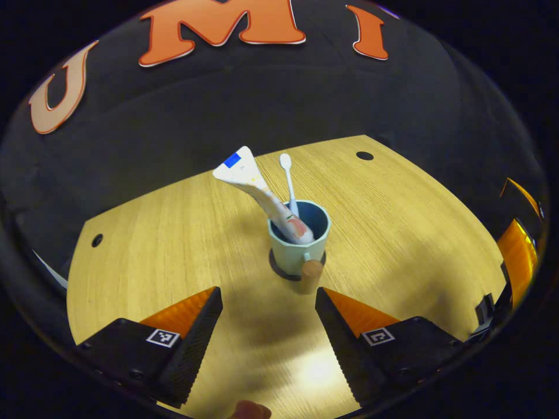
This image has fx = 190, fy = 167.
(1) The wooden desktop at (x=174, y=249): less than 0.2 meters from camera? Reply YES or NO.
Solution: NO
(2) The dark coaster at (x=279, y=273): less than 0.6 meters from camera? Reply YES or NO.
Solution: YES
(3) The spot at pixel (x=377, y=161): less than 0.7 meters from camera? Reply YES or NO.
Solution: YES
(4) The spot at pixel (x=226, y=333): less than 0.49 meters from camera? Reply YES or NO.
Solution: YES
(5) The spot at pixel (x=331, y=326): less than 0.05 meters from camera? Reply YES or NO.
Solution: NO
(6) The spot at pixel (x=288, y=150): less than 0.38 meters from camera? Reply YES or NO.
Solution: NO
